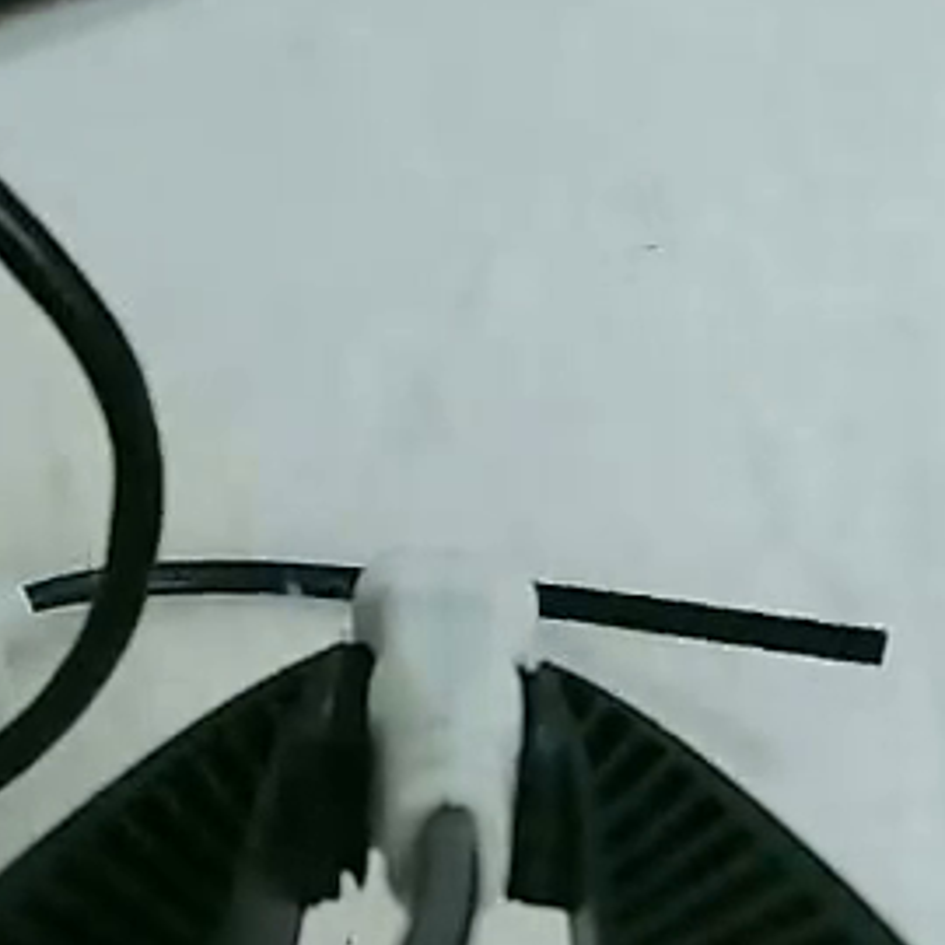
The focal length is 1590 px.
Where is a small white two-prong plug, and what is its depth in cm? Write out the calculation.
Position in the image: (442, 635)
Endpoints: (372, 726), (519, 726)
Apparent size = 519 − 372 = 147 px
Real size ≈ 1.2 cm
Depth = focal length × real size / apparent size = 1590 × 1.2 / 147 = 13.0 cm
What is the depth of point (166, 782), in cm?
11.5
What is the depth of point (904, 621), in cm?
24.8
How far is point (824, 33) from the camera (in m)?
0.291
